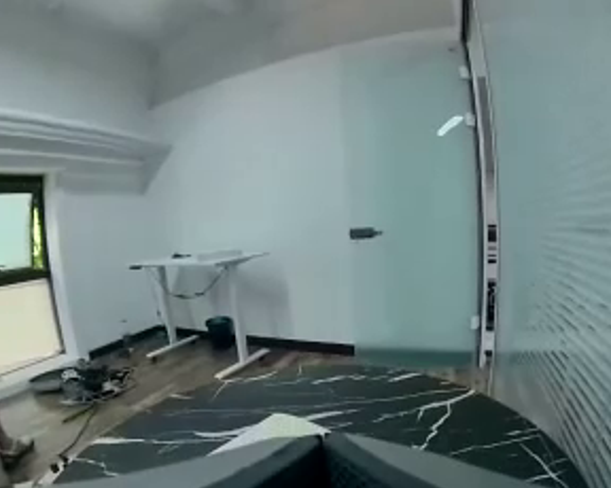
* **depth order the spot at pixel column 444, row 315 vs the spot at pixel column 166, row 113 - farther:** the spot at pixel column 166, row 113
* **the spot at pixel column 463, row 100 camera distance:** 2.00 metres
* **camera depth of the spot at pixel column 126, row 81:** 3.06 metres
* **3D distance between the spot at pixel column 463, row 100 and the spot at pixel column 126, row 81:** 3.24 metres
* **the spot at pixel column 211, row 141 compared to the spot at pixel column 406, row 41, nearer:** the spot at pixel column 406, row 41
